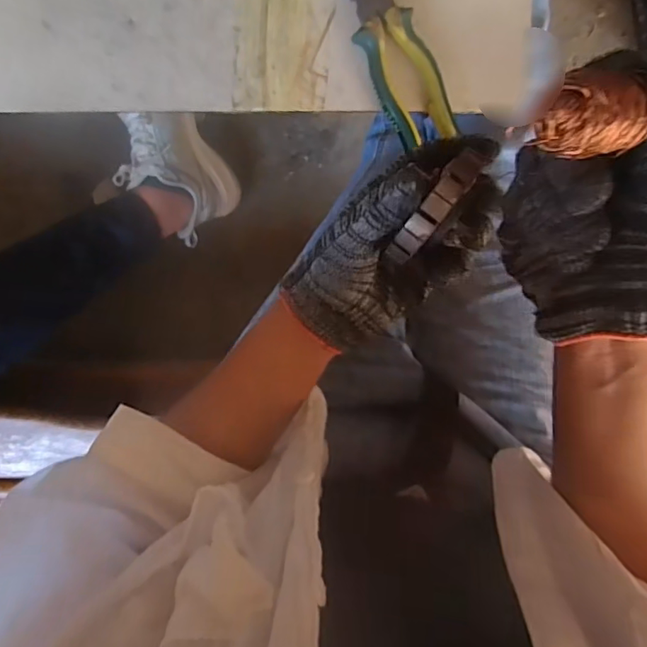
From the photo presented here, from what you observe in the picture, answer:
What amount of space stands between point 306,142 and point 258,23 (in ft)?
1.45

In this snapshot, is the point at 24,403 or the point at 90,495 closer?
the point at 90,495

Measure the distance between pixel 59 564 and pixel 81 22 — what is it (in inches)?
16.15

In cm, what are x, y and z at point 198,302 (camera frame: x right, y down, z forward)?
(-20.7, -4.1, 86.0)

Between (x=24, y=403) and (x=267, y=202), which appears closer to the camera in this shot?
(x=24, y=403)

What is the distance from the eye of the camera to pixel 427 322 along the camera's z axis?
0.53 meters

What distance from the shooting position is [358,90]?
0.42 meters

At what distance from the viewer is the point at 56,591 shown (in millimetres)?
282

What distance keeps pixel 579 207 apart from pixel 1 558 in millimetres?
320

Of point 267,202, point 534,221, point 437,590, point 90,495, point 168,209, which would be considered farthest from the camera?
point 267,202

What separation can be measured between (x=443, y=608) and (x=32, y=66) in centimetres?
53.0

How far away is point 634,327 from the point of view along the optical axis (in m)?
0.23

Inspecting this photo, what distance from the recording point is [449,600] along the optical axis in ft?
1.27

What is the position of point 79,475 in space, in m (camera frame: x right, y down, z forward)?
(-0.150, 0.089, 0.334)

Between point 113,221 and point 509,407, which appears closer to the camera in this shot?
point 509,407

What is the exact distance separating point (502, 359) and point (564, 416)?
20.8cm

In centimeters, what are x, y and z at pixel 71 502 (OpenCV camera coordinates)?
(-14.8, 10.0, 32.1)

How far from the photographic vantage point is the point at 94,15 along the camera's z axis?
41.4 cm

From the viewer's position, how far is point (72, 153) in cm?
90.4

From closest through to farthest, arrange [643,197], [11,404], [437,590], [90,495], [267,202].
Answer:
[643,197] → [90,495] → [437,590] → [11,404] → [267,202]

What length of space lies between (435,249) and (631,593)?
7.66 inches

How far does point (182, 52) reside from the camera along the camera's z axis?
420 millimetres

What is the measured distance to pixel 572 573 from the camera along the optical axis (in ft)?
0.92
